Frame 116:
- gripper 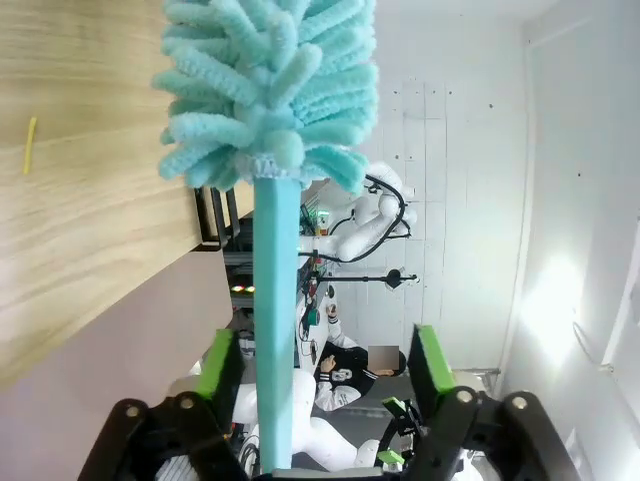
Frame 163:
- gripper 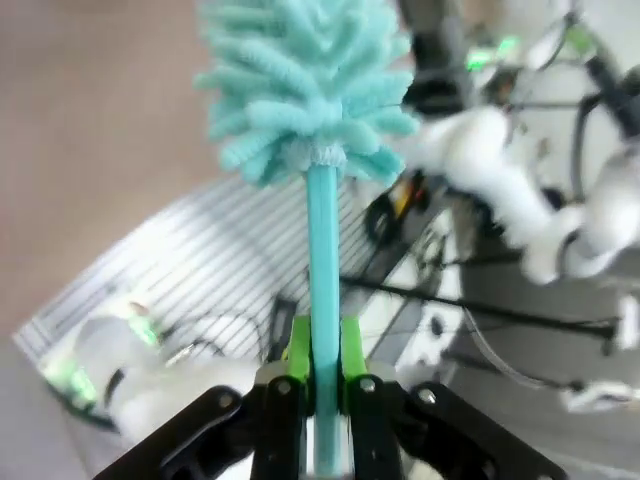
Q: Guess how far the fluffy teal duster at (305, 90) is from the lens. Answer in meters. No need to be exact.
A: 0.1 m
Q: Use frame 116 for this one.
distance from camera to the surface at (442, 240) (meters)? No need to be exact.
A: 3.3 m
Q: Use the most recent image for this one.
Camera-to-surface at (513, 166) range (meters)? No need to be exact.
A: 0.8 m
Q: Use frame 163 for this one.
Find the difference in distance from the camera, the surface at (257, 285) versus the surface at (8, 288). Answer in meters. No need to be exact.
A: 0.5 m
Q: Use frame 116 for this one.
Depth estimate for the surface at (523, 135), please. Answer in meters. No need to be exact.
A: 2.7 m
